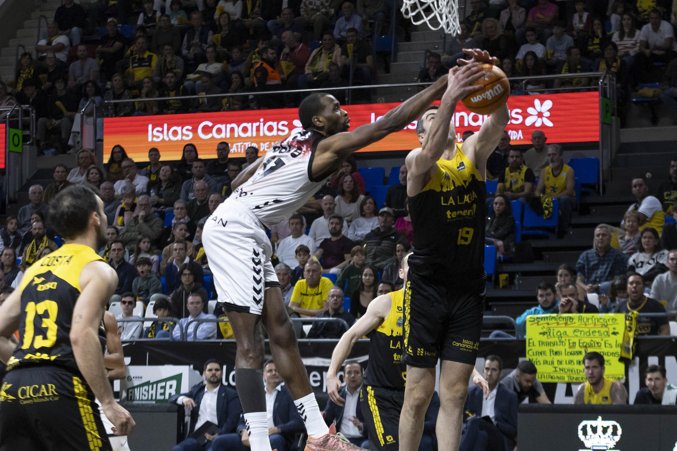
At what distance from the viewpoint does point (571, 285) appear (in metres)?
9.88

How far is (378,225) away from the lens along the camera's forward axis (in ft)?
43.9

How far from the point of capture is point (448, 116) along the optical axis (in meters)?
4.69

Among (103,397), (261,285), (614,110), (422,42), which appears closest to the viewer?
(103,397)

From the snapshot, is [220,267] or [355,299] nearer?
[220,267]

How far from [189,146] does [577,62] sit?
711cm

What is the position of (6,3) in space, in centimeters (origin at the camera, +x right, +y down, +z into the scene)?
(-848, -567, 2220)

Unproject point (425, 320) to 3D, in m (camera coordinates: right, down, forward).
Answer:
(0.52, 0.57, 5.17)

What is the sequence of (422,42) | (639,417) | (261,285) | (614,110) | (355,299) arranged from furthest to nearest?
(422,42) > (614,110) > (355,299) > (639,417) > (261,285)

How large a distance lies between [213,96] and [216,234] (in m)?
12.1

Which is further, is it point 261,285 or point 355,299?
point 355,299

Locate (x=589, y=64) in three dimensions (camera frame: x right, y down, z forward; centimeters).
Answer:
(430, -276, 1492)

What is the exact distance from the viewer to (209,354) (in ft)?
35.0

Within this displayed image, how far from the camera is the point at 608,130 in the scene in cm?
1461

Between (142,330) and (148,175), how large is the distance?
5673 millimetres

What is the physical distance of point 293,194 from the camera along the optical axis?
5270 millimetres

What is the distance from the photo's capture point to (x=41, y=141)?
1906 cm

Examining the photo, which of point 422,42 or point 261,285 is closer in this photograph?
point 261,285

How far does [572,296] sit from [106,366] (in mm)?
5273

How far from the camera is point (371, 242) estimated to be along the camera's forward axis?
1267 centimetres

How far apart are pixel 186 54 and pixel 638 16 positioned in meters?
9.33

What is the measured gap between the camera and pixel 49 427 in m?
4.07

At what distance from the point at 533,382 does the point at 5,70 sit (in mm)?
16984
